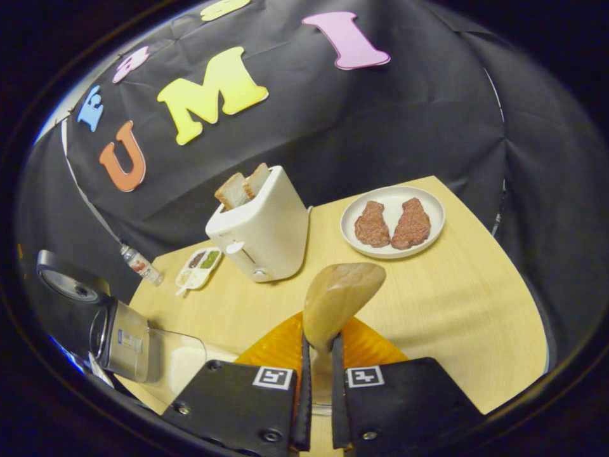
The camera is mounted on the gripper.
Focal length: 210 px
Which of the two, the wooden spoon located at x=339, y=298 or the surface at x=282, y=308, is further from the camera?
[A] the wooden spoon located at x=339, y=298 [B] the surface at x=282, y=308
[B] the surface at x=282, y=308
How far off is the surface at x=281, y=238 from whoever took this picture?
[A] 33.6 cm [B] 8.4 cm [C] 16.8 cm [D] 4.2 cm
[A] 33.6 cm
Give the depth of the plate located at x=392, y=193 relative to the camera.
[A] 22.5 cm [B] 41.6 cm
[B] 41.6 cm
